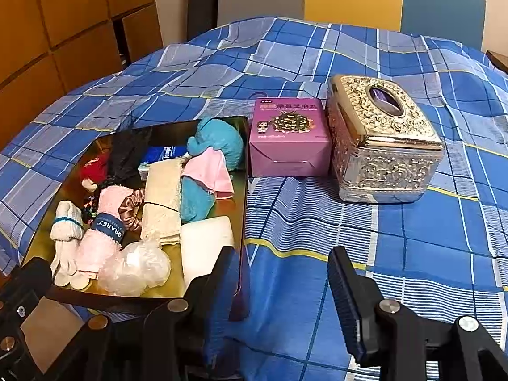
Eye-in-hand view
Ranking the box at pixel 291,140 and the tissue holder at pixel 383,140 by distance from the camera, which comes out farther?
The box is more distant.
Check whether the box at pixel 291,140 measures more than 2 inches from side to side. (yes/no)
yes
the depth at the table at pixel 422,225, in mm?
Somewhere near 311 millimetres.
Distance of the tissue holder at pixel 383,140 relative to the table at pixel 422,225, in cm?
Estimated: 12.8 centimetres.
